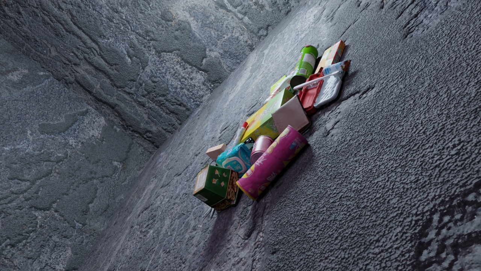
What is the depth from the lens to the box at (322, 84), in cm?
105.6
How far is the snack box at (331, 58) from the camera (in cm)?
118.3
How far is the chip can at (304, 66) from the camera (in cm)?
128.4
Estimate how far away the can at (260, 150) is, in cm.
102.9
